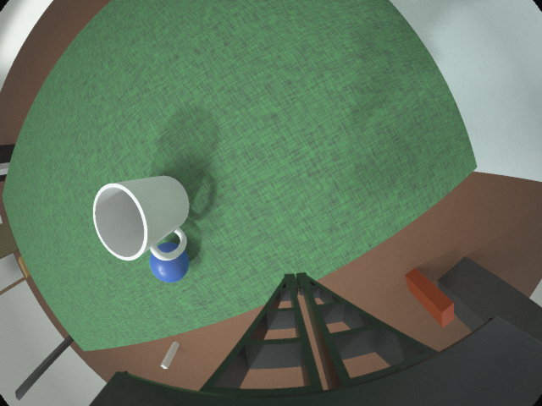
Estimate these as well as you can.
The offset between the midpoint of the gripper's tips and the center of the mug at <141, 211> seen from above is 20.2 cm.
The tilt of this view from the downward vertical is 11 deg.
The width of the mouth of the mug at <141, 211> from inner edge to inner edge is 8.6 cm.
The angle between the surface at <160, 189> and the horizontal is 89 deg.
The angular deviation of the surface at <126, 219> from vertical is 1 deg.
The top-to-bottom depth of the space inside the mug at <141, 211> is 11.4 cm.
